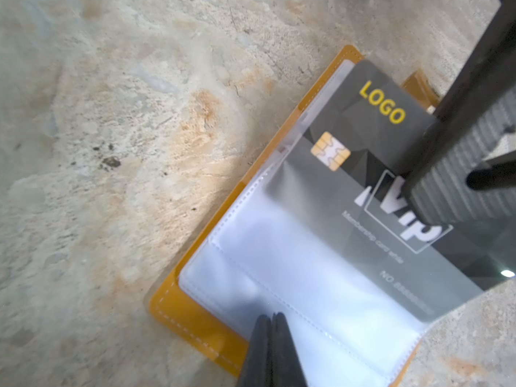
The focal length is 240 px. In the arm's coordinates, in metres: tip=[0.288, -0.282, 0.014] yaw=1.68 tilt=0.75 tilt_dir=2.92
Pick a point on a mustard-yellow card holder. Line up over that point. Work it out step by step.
Mustard-yellow card holder: pixel (198, 318)
Where the gripper would land: (260, 321)
Error right in the image ≈ -0.026 m
Error up in the image ≈ 0.004 m
Image right, in the arm's axes = (cos(yaw), sin(yaw)) = (cos(1.68), sin(1.68)) = (-0.109, 0.994)
Image up, in the arm's axes = (-sin(yaw), cos(yaw)) = (-0.994, -0.109)
Move = error right × image right + error up × image up = -0.026 × (-0.109, 0.994) + 0.004 × (-0.994, -0.109) = (-0.001, -0.026) m
Target = tip + move = (0.288, -0.282) + (-0.001, -0.026) = (0.287, -0.308) m
Length of the move = √((-0.001)² + (-0.026)²) = 0.026 m
Lined up before moving (within 0.02 m)? 0.026 ≥ 0.02, so no
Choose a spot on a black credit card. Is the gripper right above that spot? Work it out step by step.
Black credit card: pixel (368, 132)
Where the gripper would land: (260, 321)
Error right in the image ≈ 0.020 m
Error up in the image ≈ 0.060 m
Image right, in the arm's axes = (cos(yaw), sin(yaw)) = (cos(1.68), sin(1.68)) = (-0.109, 0.994)
Image up, in the arm's axes = (-sin(yaw), cos(yaw)) = (-0.994, -0.109)
Move = error right × image right + error up × image up = 0.020 × (-0.109, 0.994) + 0.060 × (-0.994, -0.109) = (-0.062, 0.013) m
Target = tip + move = (0.288, -0.282) + (-0.062, 0.013) = (0.226, -0.269) m
Length of the move = √((-0.062)² + 0.013²) = 0.063 m
Lined up (within 0.02 m)? 0.063 ≥ 0.02, so no
